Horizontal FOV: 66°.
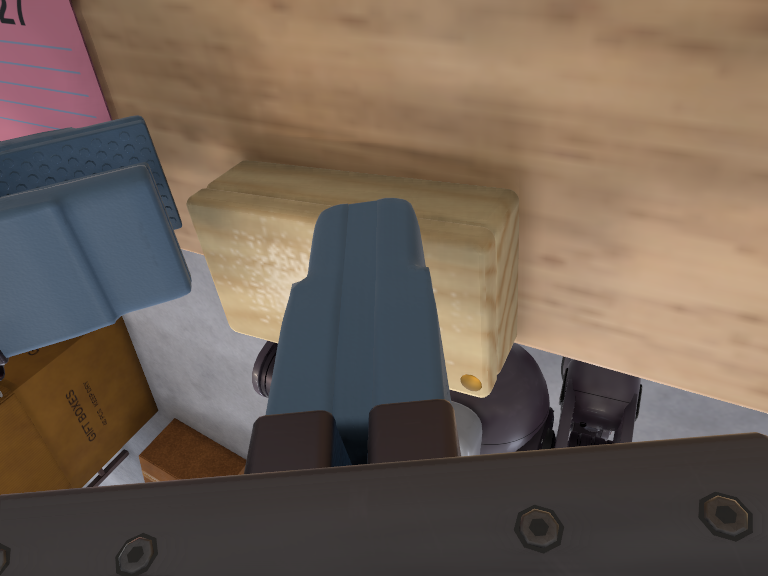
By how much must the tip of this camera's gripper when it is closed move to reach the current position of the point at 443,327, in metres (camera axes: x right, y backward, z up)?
(0.018, -0.035, -0.015)

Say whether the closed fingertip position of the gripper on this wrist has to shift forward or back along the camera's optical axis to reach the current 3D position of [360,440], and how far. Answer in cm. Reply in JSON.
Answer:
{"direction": "back", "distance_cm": 4.7}

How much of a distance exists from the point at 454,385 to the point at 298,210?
0.229 feet

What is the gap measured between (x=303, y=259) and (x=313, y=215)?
0.016 metres

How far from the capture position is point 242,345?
1.831 meters

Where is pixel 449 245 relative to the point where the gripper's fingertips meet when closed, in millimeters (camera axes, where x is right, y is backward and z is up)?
(17, -17, 7)

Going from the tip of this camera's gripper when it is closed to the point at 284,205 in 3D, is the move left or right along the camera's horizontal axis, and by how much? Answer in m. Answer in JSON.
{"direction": "left", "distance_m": 0.028}

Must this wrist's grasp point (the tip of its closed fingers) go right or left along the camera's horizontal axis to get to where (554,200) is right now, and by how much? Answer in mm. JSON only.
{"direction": "right", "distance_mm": 48}

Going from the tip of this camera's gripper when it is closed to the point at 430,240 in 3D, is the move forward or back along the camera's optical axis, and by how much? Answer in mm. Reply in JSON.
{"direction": "forward", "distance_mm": 19}

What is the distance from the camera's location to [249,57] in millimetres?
180

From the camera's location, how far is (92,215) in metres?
0.147

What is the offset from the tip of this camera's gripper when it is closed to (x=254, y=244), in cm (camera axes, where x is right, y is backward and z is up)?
(-3.9, -5.1, 0.9)

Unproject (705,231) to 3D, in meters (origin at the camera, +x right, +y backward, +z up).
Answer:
(0.081, -0.148, 0.014)

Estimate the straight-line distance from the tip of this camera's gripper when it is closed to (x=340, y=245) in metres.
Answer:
0.025

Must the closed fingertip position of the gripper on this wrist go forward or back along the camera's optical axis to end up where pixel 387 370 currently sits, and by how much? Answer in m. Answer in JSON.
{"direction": "back", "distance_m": 0.046}

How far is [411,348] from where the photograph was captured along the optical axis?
0.287 feet

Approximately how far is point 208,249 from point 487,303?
9.5 centimetres

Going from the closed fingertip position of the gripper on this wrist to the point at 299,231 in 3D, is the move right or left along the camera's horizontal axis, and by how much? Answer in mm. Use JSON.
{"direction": "left", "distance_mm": 23}

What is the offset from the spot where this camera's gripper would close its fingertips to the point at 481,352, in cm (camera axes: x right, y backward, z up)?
(2.8, -3.4, -2.2)

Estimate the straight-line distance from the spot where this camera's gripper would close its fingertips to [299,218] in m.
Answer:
0.046
